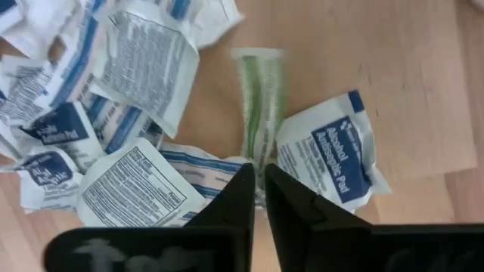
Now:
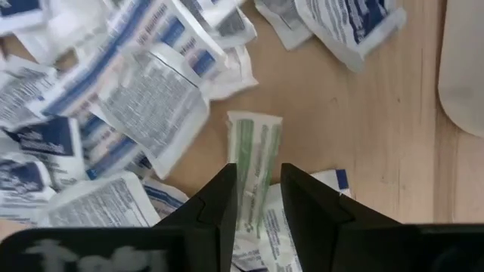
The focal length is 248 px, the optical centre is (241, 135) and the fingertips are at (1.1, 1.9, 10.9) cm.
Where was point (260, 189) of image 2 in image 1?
[272, 127]
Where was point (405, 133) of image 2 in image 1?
[420, 30]
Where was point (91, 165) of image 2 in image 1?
[107, 143]
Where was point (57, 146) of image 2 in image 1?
[72, 132]
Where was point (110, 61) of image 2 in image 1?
[94, 37]
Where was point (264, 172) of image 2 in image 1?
[273, 109]
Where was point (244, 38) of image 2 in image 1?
out of view
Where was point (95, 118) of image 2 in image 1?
[98, 97]
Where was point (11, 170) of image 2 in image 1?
[39, 164]
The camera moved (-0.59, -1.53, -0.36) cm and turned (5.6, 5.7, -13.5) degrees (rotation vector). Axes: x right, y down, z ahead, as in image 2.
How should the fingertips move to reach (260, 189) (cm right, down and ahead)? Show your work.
Same point in image 1: (272, 127)
Lens distortion: small
With the camera's turn undone = (272, 127) rotated by (-5.6, -5.7, 13.5) degrees = (246, 156)
Disparity in y = 156 - 189 = -33 px
Pixels from centre = 156 - 135 = 21 px
Depth = (focal length * move down - pixels from centre * move ahead) / disparity = (248 * (-1.53) - 21 * (-0.36)) / (-33) = (-379.44 - (-7.56)) / (-33) = -371.88 / (-33) = 11.3 cm
Right of the camera = (x - centre x) * depth / focal length = (260 - 241) * 11.3 / 248 = 0.9 cm
Down from the camera = (y - centre y) * depth / focal length = (189 - 135) * 11.3 / 248 = 2.5 cm
From the fingertips = (right, down, depth) - fingertips = (0.9, 2.5, 11.3) - (1.1, 1.9, 10.9) = (-0.2, 0.6, 0.4) cm
Would the fingertips close on that exact spot? yes
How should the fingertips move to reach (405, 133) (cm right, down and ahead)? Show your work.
Same point in image 1: (420, 30)
Lens distortion: small
With the camera's turn undone = (420, 30) rotated by (-5.6, -5.7, 13.5) degrees = (396, 100)
Disparity in y = 100 - 133 = -33 px
Pixels from centre = 100 - 135 = -35 px
Depth = (focal length * move down - pixels from centre * move ahead) / disparity = (248 * (-1.53) - (-35) * (-0.36)) / (-33) = (-379.44 - 12.6) / (-33) = -392.04 / (-33) = 11.9 cm
Right of the camera = (x - centre x) * depth / focal length = (405 - 241) * 11.9 / 248 = 7.9 cm
Down from the camera = (y - centre y) * depth / focal length = (133 - 135) * 11.9 / 248 = -0.1 cm
From the fingertips = (right, down, depth) - fingertips = (7.9, -0.1, 11.9) - (1.1, 1.9, 10.9) = (6.8, -2.0, 1.0) cm
Would the fingertips close on that exact spot? no
